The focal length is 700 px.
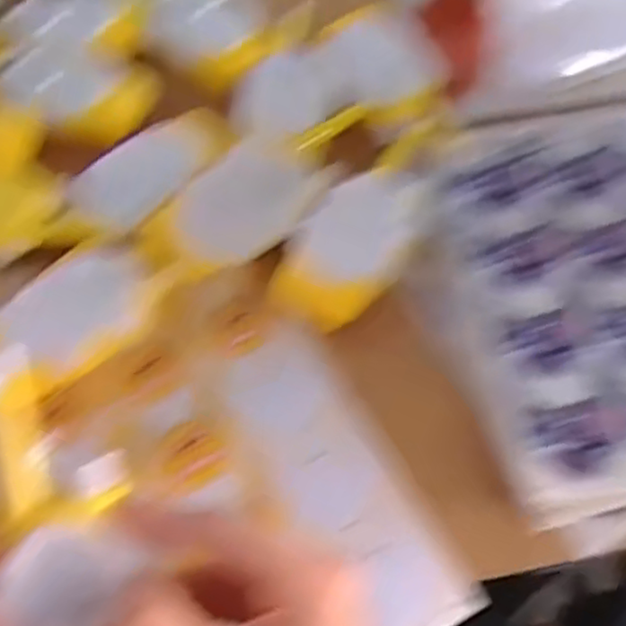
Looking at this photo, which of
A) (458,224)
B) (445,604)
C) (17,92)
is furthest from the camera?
(17,92)

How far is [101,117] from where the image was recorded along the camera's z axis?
1.711 feet

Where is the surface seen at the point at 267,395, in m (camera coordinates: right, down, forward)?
(-0.028, 0.050, 0.429)

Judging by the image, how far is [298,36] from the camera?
1.808ft

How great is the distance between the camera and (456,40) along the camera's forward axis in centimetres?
53.2

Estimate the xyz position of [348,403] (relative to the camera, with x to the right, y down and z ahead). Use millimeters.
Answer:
(21, 54, 423)

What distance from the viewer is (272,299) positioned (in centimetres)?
44.9

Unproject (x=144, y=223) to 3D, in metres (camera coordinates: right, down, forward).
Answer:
(-0.110, -0.058, 0.455)

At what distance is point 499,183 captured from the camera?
48.6 cm

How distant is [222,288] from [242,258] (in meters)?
0.02

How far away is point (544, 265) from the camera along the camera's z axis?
451 mm

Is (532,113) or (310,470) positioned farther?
(532,113)

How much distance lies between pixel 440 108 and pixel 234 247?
0.19 meters

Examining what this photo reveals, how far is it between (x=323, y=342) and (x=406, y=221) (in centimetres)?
10.2

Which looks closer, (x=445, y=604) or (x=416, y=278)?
(x=445, y=604)

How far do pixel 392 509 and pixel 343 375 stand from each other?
0.08m

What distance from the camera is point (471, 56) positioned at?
1.770 ft

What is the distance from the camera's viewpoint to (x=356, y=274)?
445mm

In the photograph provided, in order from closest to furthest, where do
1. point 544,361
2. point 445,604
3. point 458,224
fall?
point 445,604, point 544,361, point 458,224

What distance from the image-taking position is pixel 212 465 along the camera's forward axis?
412 mm

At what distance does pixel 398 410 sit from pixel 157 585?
0.621 ft

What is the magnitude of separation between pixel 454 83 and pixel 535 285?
0.567 ft
